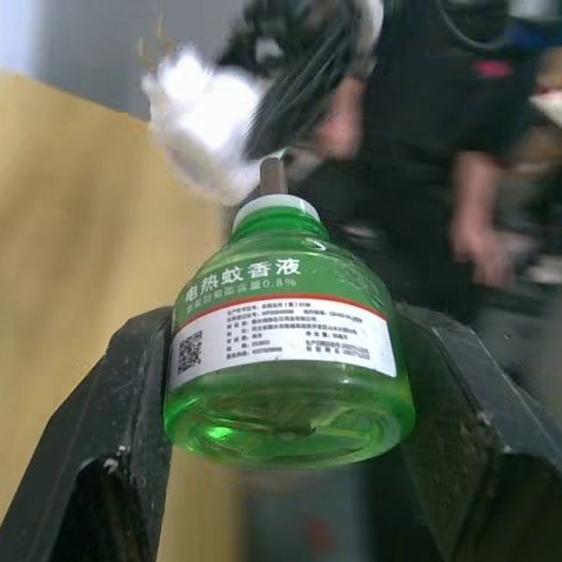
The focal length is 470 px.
the green bottle at 289,379 width estimate: 1.4 inches
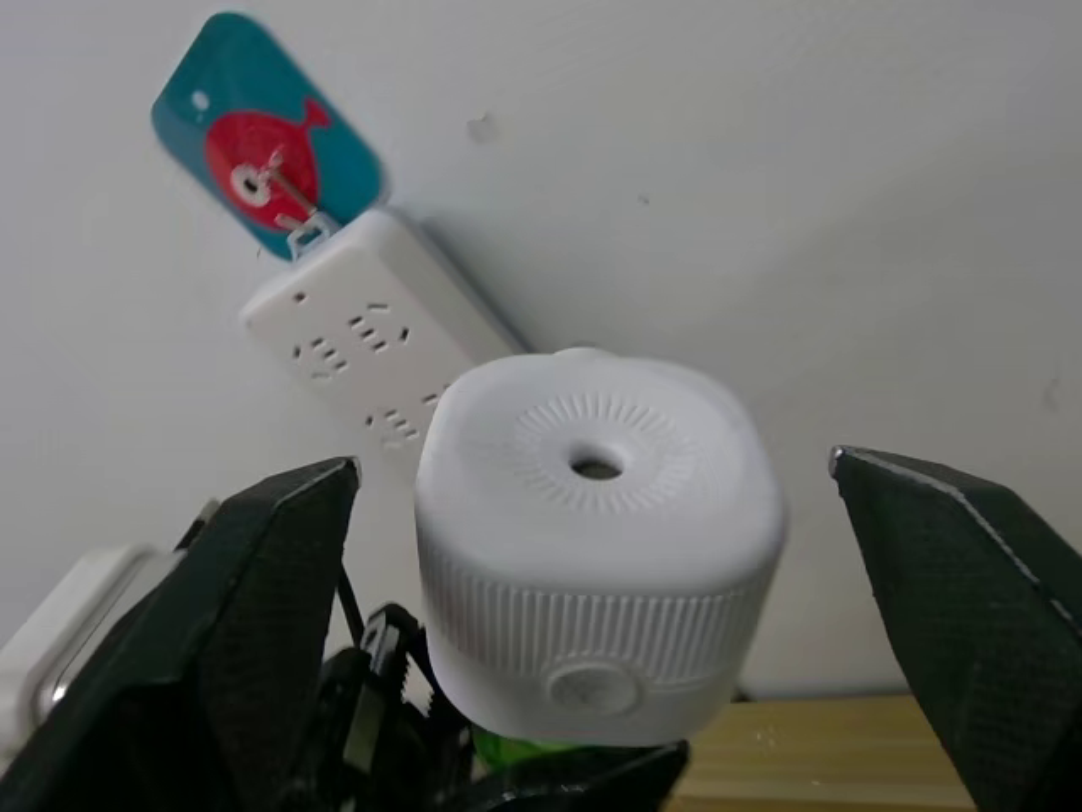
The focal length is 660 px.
the white mosquito repellent heater at 602,511 width estimate: 1.8 inches
